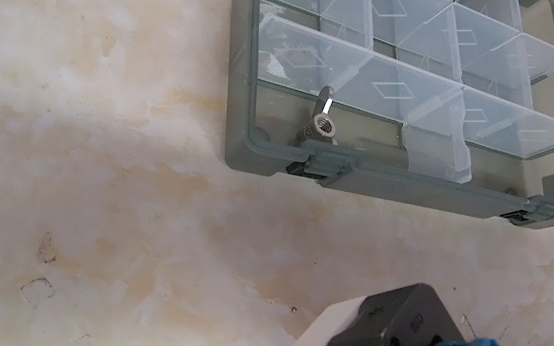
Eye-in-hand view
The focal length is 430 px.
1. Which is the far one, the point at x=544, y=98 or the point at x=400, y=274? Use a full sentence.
Between the point at x=544, y=98 and the point at x=400, y=274, the more distant from the lens is the point at x=544, y=98.
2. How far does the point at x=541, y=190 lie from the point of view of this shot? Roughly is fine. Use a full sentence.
The camera depth at the point at x=541, y=190 is 39 centimeters.
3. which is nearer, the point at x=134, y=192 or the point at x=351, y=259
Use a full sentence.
Of the two, the point at x=134, y=192 and the point at x=351, y=259, the one nearest the camera is the point at x=134, y=192.
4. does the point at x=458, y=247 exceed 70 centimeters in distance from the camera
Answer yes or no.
No.
